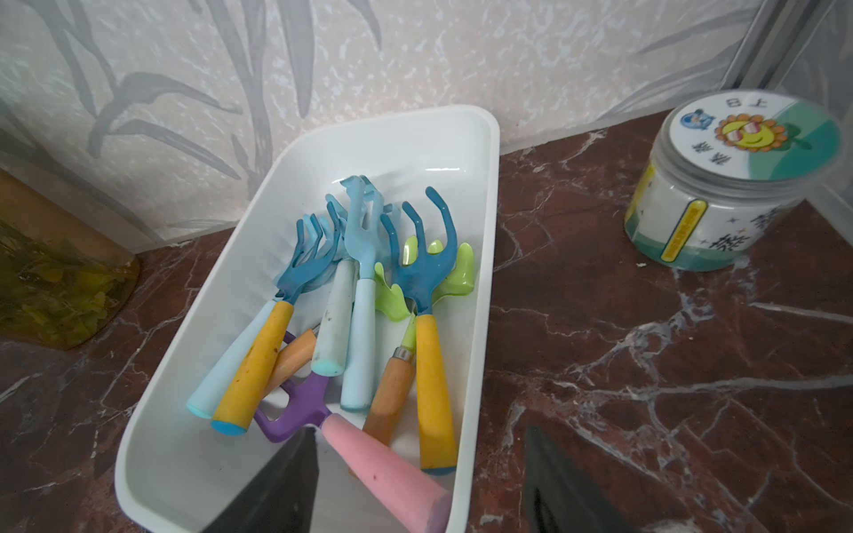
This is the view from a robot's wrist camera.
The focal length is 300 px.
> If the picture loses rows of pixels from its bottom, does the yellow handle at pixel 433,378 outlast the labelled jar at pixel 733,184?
No.
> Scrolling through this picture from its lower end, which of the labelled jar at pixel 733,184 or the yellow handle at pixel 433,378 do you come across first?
The yellow handle.
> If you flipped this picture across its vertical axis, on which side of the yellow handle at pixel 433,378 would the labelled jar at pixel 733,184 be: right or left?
Left.
